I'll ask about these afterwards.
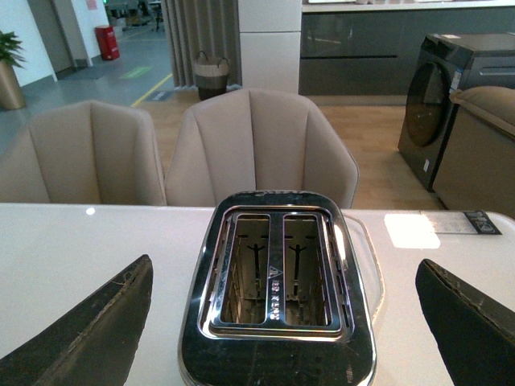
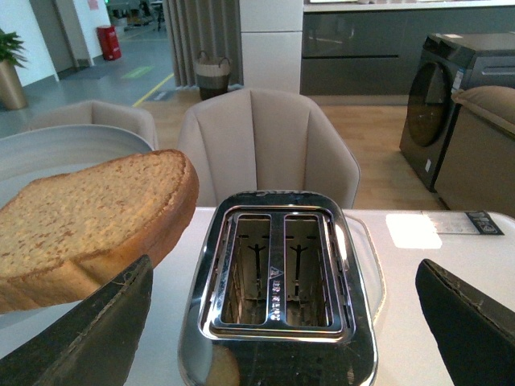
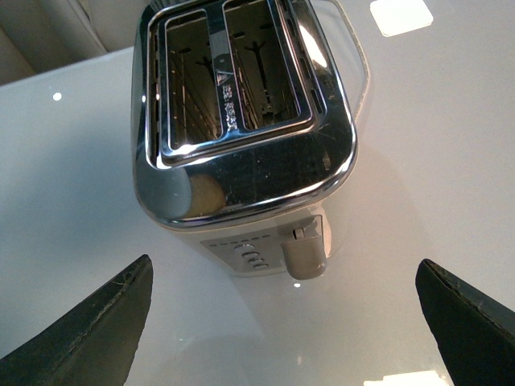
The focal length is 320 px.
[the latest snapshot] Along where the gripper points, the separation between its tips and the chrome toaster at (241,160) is eleven centimetres.
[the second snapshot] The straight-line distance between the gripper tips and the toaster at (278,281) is nineteen centimetres.
